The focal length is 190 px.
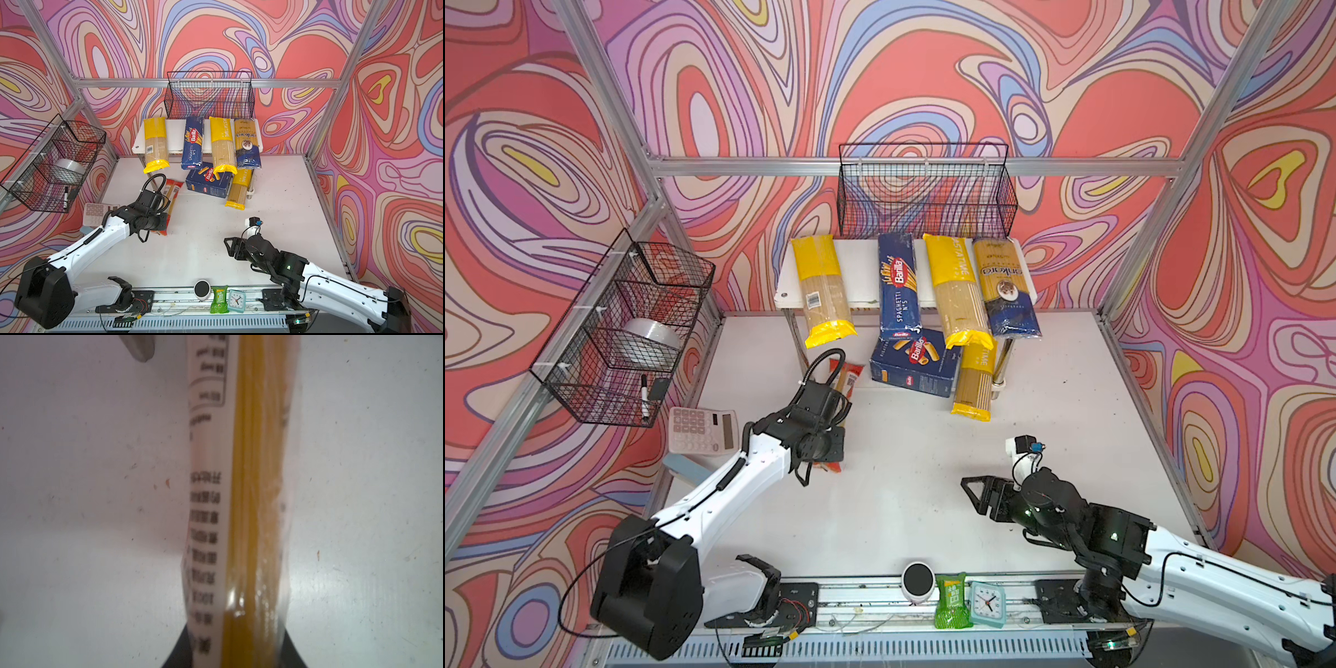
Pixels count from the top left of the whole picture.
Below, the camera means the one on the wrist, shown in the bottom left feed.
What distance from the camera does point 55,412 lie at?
0.588 feet

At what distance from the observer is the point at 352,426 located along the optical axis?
7.00 inches

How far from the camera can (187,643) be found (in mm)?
64

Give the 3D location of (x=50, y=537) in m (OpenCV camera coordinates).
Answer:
(-0.160, 0.032, 0.184)

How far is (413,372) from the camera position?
176 millimetres

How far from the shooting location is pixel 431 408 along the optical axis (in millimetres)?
177

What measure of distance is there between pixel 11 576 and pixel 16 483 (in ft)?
0.27

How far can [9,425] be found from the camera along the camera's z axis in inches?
7.08

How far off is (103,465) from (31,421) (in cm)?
7.4

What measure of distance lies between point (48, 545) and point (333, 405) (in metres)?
0.30

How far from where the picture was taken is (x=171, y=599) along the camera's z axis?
0.19 metres

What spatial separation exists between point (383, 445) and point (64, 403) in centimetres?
31.1

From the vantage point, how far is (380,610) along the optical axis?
186 mm

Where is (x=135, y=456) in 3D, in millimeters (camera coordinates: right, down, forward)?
(-82, -40, 180)
